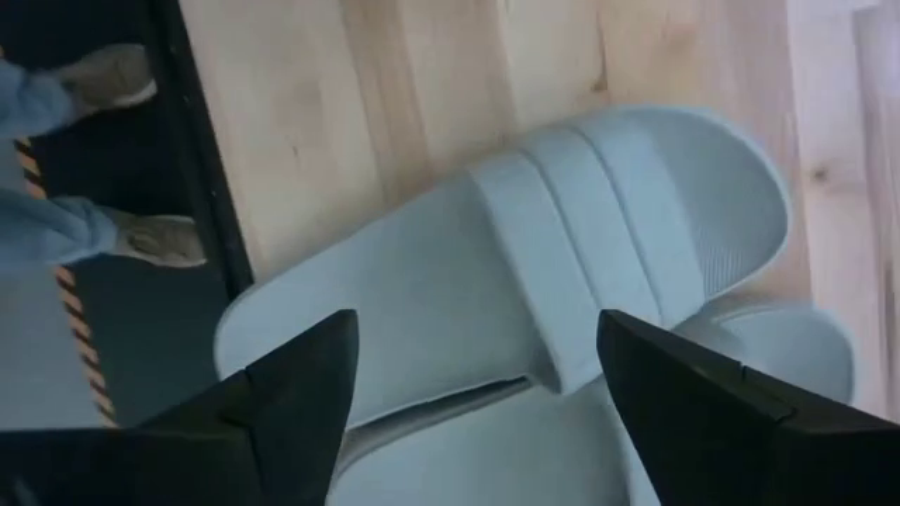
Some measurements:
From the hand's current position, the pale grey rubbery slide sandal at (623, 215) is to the right.
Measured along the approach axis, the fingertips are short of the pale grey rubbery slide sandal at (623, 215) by 7 cm.
